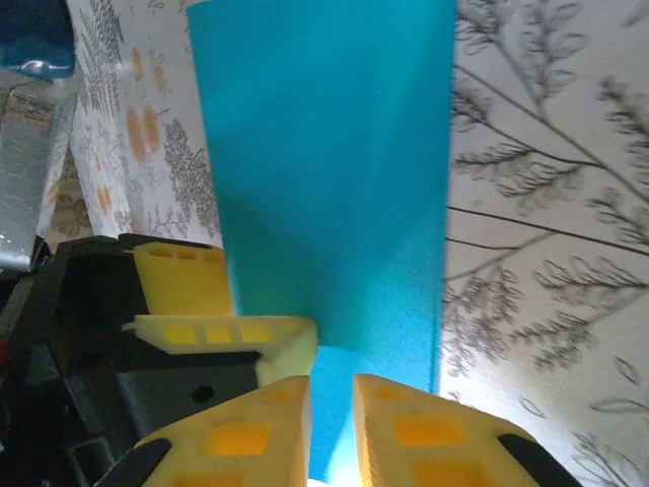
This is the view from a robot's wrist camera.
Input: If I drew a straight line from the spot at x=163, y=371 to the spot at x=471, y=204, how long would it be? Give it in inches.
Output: About 3.3 in.
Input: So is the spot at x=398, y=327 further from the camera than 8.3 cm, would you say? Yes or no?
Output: Yes
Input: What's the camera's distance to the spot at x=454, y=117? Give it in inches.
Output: I'd say 3.4 in.
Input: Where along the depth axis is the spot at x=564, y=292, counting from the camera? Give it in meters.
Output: Maybe 0.078 m.
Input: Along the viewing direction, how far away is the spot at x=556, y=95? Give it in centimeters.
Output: I'd say 7.1 cm.
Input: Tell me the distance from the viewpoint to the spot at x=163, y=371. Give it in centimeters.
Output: 9.8 cm, roughly.
